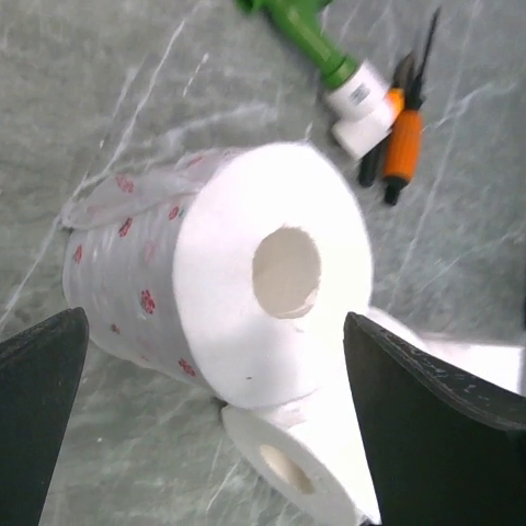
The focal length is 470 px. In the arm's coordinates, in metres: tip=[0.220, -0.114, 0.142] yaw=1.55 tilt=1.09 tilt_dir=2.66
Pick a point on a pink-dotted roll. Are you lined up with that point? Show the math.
Pink-dotted roll: pixel (219, 274)
Where the gripper would land if lowered straight down: (175, 316)
Offset right in the picture ≈ 0.015 m
Offset up in the picture ≈ 0.015 m
Picture right, in the arm's axes = (cos(yaw), sin(yaw)) = (cos(1.55), sin(1.55)) = (0.021, 1.000)
Picture up, in the arm's axes = (-sin(yaw), cos(yaw)) = (-1.000, 0.021)
Move = offset right × picture right + offset up × picture up = 0.015 × (0.021, 1.000) + 0.015 × (-1.000, 0.021) = (-0.015, 0.015) m
Goal = tip + move = (0.220, -0.114) + (-0.015, 0.015) = (0.205, -0.099) m
Distance to move = √((-0.015)² + 0.015²) = 0.021 m
Lined up (within 0.02 m)? 0.021 ≥ 0.02, so no
